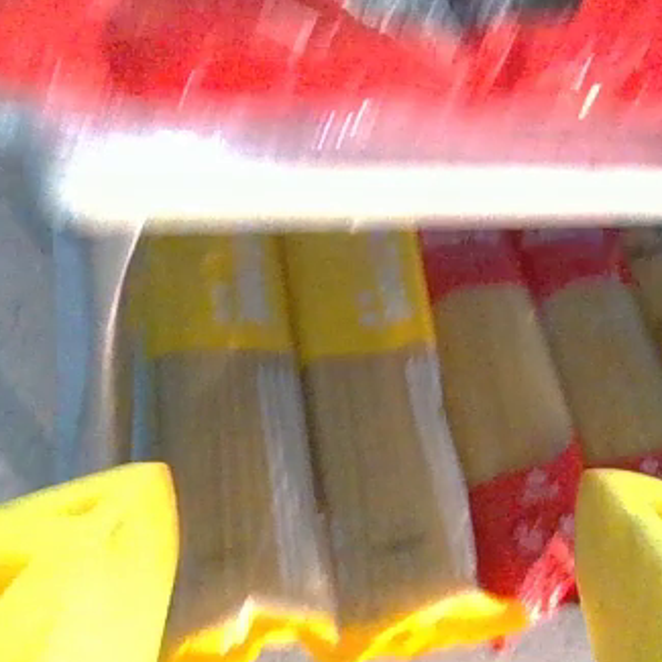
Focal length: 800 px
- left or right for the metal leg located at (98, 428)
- Going by the photo, left.
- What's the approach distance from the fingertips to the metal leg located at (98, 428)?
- Something like 5.3 inches.
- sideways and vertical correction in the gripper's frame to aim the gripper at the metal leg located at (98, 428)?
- It's 3.6 inches left and 4.3 inches down.
